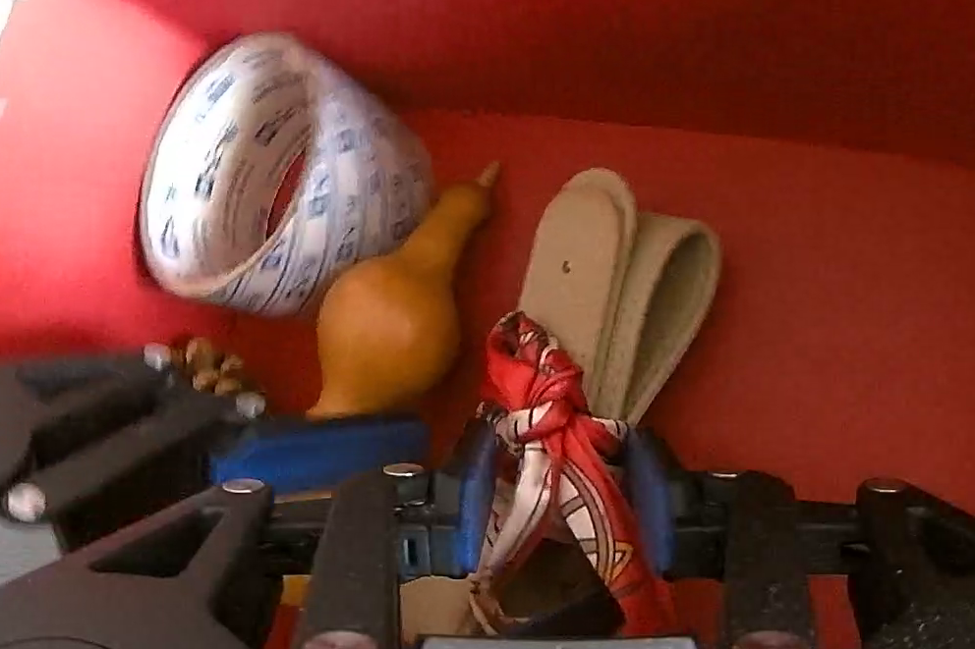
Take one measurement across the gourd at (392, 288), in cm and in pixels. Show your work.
Actual size ≈ 3.0 cm
Endpoints: (340, 276), (454, 302)
Size in the image = √((454 - 340)² + (302 - 276)²) = 117 px
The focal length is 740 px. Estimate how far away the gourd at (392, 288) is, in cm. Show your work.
Distance = focal length · actual size / size in the image = 740 · 3.0 / 117 = 19.0 cm
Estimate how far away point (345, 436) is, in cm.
16.8
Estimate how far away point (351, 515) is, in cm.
8.0
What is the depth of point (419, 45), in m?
0.179
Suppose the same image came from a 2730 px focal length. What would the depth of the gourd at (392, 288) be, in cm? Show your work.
Distance = focal length · actual size / size in the image = 2730 · 3.0 / 117 = 70.0 cm
